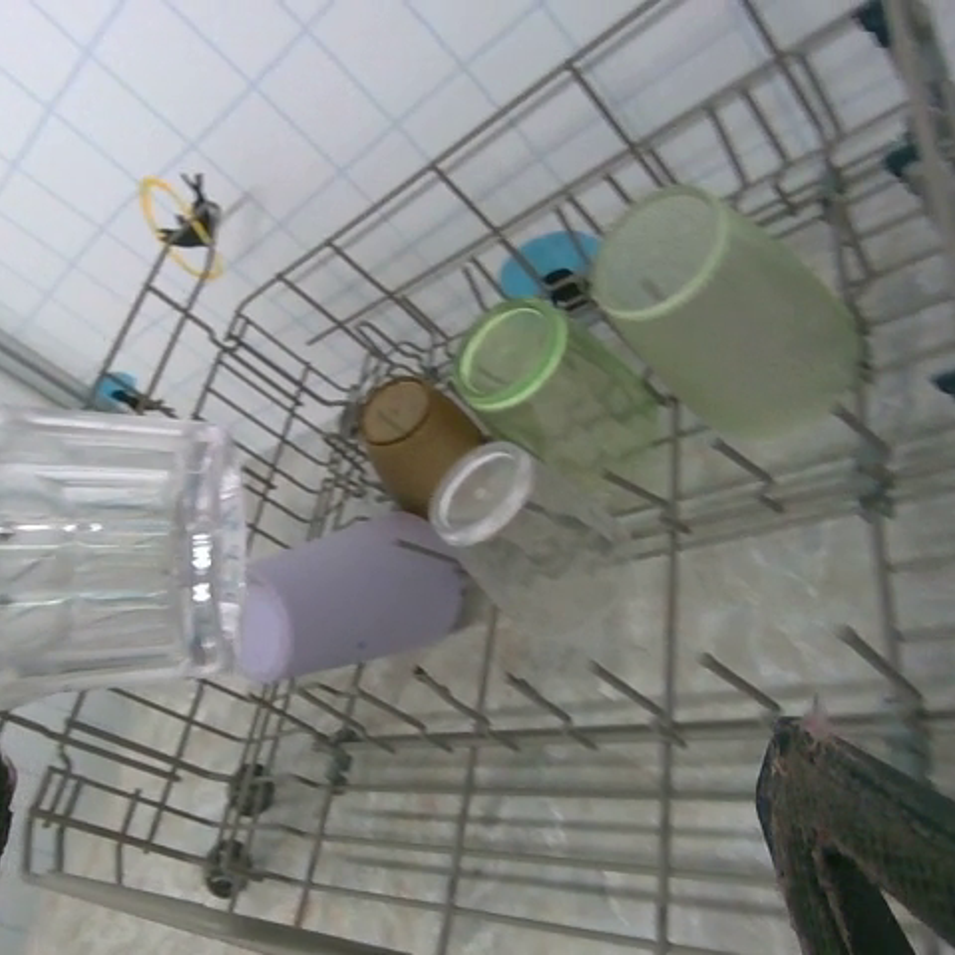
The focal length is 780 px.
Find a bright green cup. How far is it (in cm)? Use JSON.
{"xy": [558, 379], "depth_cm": 37.3}
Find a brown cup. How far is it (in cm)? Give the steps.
Location: (418, 438)
Edge pixels: (379, 477), (445, 394)
Apparent span = sqrt((445 - 379)**2 + (477 - 394)**2) = 106 px
Physical span ~ 6.2 cm
Depth = focal length * physical span / apparent span = 780 * 6.2 / 106 = 45.6 cm
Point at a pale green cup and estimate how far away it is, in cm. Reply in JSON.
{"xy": [727, 309], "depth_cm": 29.4}
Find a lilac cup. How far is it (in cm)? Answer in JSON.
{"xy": [349, 597], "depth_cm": 41.3}
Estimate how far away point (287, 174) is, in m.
0.59
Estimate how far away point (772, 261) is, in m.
0.30
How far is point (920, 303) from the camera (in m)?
0.38
